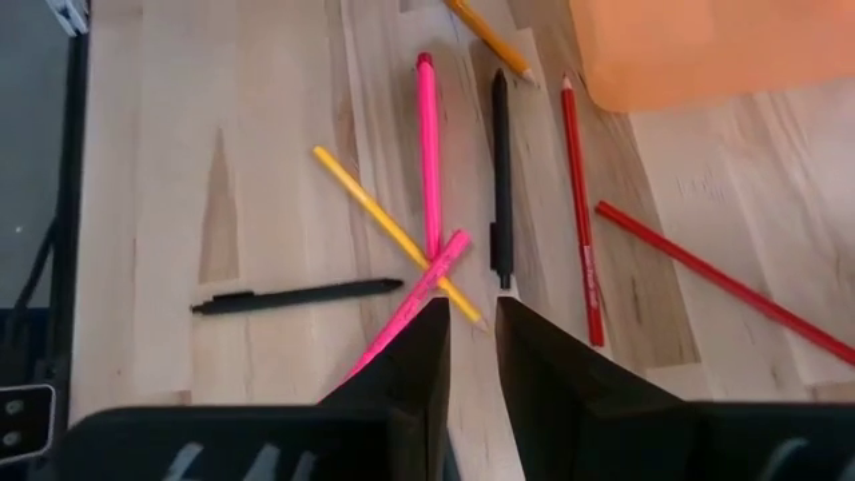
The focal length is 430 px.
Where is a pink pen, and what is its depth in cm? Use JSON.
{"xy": [429, 124], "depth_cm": 28.4}
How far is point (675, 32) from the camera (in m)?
0.278
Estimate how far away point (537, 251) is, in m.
0.263
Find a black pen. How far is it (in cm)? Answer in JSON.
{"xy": [245, 301], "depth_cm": 28.6}
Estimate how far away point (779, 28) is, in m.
0.266
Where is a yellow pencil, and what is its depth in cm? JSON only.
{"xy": [322, 154], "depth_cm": 30.0}
